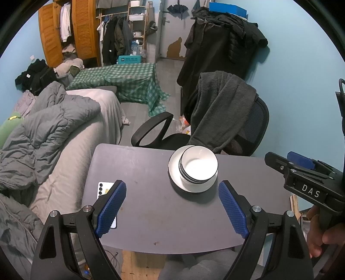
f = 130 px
How far is the plate at (x=173, y=174) from where the picture was taken, in m? Tell me briefly.
Answer: 0.383 m.
How far is the bed at (x=64, y=151) from where the picture was taken, in m? Tell me briefly.
Answer: 0.629 m.
How far is the table at (x=151, y=215) from where the picture was taken, in m? Tell me briefly.
Answer: 0.351 m.
How far is the surface at (x=214, y=204) from where the picture was taken, in m? Tell me briefly.
Answer: 0.390 m.
How far is the surface at (x=127, y=71) from where the picture was taken, in m? Tell me briefly.
Answer: 1.272 m.
